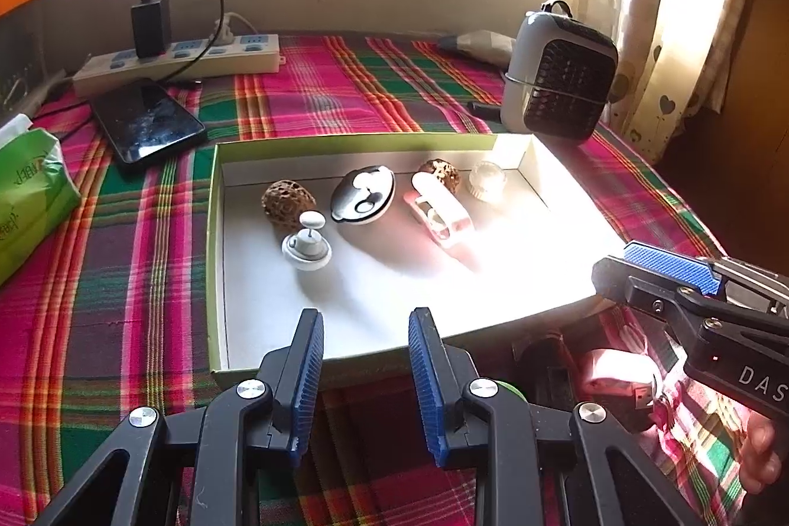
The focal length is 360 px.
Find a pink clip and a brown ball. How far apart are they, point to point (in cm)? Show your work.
Pink clip: pixel (445, 217), depth ≈ 20.7 cm
Brown ball: pixel (284, 199), depth ≈ 19.3 cm
Gap in the image plane ≈ 9.1 cm
Depth gap = 20.7 − 19.3 = 1.4 cm
Distance = √(gap in the image plane² + depth gap²) = √(9.1² + 1.4²) = 9.2 cm
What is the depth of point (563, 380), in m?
0.141
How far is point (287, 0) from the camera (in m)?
0.458
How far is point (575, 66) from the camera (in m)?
0.276
